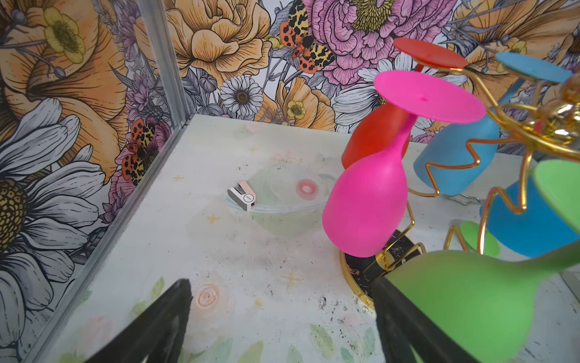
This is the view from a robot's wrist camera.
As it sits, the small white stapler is 2.7 centimetres tall.
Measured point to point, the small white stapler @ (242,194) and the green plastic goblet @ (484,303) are 36.5 centimetres apart.
